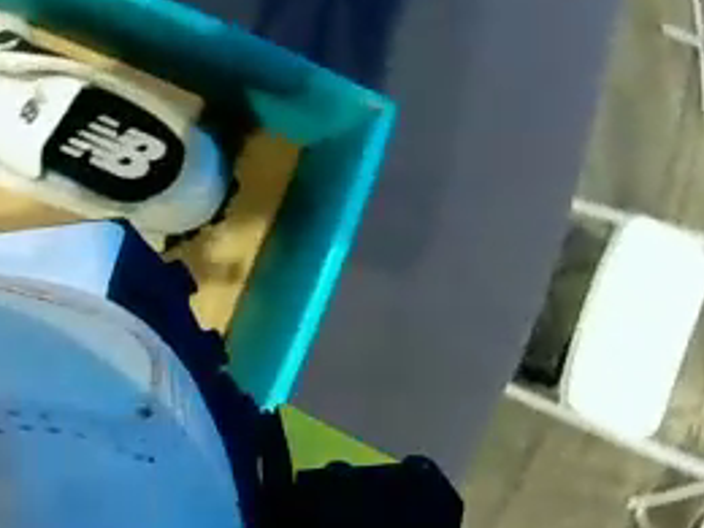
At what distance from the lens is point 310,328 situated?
0.859 feet

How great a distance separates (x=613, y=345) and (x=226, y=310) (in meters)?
0.83

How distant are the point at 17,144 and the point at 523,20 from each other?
401 millimetres

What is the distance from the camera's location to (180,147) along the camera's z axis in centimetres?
31.2

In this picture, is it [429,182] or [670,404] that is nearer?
[429,182]

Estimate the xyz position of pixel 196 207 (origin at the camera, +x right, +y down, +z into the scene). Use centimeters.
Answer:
(-7.3, -2.7, 26.2)

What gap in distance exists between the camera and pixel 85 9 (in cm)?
24.7

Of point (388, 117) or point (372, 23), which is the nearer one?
point (388, 117)

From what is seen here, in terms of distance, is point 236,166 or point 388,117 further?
point 236,166

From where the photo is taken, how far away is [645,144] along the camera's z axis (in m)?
1.52

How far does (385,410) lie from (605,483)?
155.3 centimetres

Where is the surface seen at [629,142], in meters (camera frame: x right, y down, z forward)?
(0.820, -0.317, 1.499)

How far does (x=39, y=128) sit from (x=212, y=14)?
0.580 ft

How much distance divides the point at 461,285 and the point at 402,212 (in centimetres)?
7.8

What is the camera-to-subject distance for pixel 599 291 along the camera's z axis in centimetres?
94.8

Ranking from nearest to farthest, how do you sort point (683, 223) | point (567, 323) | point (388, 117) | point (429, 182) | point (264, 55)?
point (264, 55) → point (388, 117) → point (429, 182) → point (567, 323) → point (683, 223)

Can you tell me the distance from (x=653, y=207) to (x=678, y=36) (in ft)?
1.80

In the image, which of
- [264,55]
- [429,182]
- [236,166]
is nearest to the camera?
[264,55]

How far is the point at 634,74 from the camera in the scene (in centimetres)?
148.7

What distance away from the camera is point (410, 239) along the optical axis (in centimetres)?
42.8

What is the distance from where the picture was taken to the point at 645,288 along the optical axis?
98.9cm

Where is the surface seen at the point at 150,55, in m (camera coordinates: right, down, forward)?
(-0.114, -0.120, 0.299)

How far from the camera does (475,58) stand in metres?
0.43
